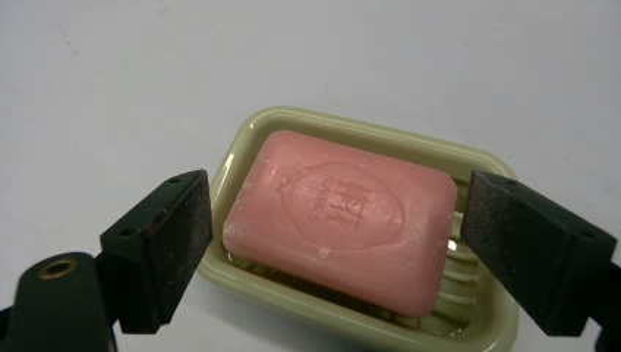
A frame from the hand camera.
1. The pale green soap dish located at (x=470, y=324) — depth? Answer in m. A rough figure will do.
~0.11 m
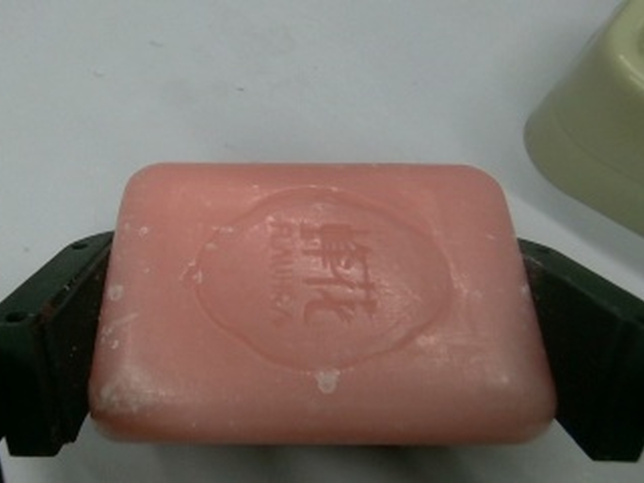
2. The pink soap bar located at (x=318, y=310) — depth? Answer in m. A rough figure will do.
~0.07 m
